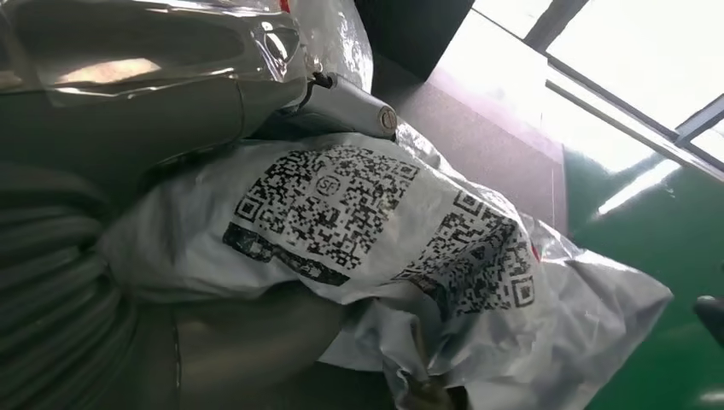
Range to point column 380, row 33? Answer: 30.5 centimetres
